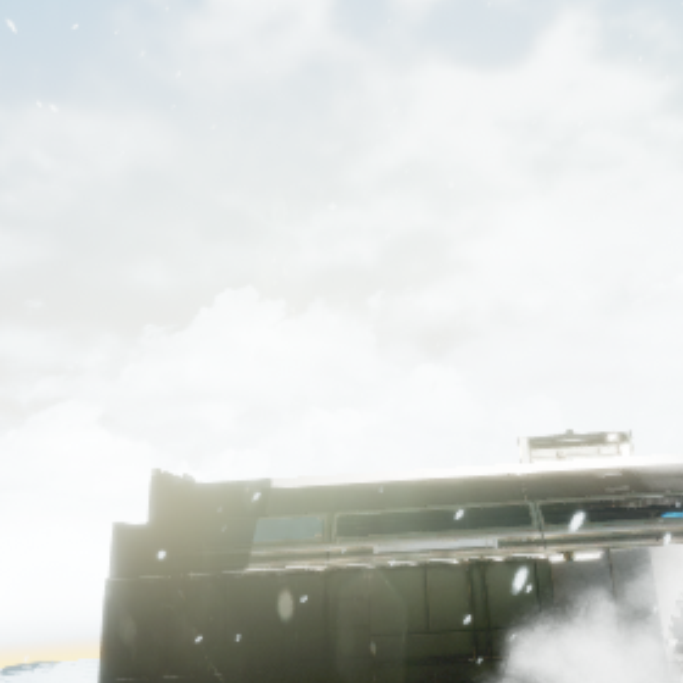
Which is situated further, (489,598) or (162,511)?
(162,511)

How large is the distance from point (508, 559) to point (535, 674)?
169cm

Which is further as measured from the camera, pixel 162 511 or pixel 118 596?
pixel 162 511

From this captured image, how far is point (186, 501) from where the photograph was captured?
53.0ft

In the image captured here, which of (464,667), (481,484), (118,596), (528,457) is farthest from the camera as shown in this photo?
(528,457)

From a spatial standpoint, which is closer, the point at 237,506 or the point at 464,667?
the point at 464,667

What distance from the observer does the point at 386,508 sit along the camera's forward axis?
46.6ft

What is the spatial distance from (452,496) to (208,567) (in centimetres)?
480

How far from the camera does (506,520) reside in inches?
753

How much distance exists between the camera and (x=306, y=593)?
12.8 m

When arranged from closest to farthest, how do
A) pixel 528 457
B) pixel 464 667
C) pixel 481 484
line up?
pixel 464 667 < pixel 481 484 < pixel 528 457

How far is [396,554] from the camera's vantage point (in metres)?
13.2

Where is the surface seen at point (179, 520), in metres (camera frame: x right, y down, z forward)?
(-3.06, 3.50, 15.51)

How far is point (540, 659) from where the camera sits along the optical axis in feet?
39.9

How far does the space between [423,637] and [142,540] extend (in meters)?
5.21

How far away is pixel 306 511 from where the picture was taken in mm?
15345

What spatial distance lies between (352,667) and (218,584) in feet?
8.21

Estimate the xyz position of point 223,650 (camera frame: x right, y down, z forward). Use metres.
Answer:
(-1.80, 4.89, 12.73)

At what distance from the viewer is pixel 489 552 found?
13.0 meters

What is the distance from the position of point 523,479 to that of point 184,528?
6.57 meters

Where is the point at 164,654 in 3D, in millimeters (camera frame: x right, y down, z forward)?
(-2724, 4969, 12808)

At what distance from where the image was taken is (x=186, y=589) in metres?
13.0

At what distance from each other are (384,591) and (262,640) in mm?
2053
